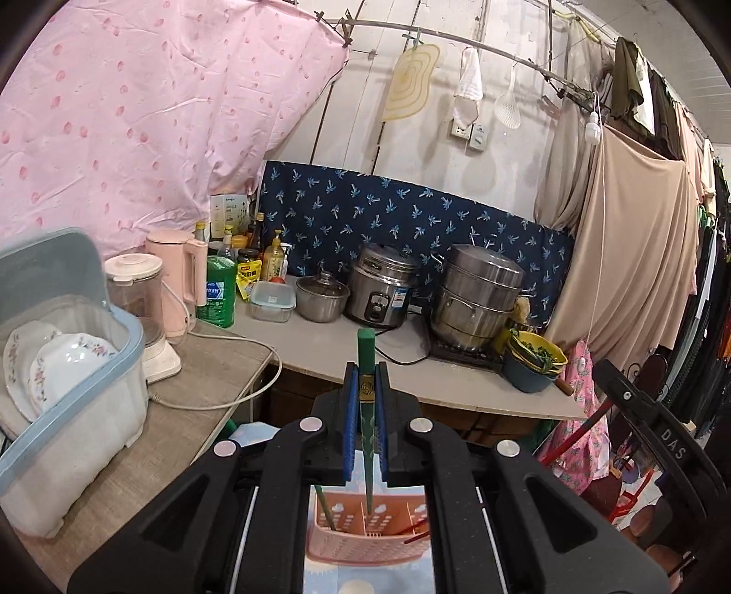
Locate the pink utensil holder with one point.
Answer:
(365, 543)

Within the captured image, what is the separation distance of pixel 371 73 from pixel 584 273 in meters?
1.318

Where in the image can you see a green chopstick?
[367, 411]

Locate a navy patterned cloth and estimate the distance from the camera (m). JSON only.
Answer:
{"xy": [411, 219], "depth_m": 1.112}

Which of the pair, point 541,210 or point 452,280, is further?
point 541,210

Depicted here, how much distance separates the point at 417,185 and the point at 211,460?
1148mm

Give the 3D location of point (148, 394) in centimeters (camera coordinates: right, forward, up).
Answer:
(-39.7, 37.5, -17.9)

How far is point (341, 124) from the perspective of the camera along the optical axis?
1.100 metres

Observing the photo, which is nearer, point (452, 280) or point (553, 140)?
point (452, 280)

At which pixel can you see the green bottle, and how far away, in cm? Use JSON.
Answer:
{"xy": [219, 292], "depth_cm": 67.7}

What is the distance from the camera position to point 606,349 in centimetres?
102.1

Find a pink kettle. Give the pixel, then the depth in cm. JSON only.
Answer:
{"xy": [176, 269], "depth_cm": 53.1}

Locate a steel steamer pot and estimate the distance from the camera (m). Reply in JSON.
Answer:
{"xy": [479, 292], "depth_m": 0.822}

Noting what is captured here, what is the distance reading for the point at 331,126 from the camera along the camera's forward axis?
1.106 m

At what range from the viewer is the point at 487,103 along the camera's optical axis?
3.303ft

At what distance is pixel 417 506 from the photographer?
29.9 centimetres

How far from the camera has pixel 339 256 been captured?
3.996 ft

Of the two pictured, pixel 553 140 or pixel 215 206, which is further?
pixel 553 140

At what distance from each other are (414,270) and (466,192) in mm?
512

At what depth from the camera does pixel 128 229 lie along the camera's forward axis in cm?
47.6

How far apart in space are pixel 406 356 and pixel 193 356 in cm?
61.4

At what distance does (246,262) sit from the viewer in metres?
0.931

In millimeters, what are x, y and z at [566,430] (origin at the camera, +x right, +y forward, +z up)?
(767, 783, -513)
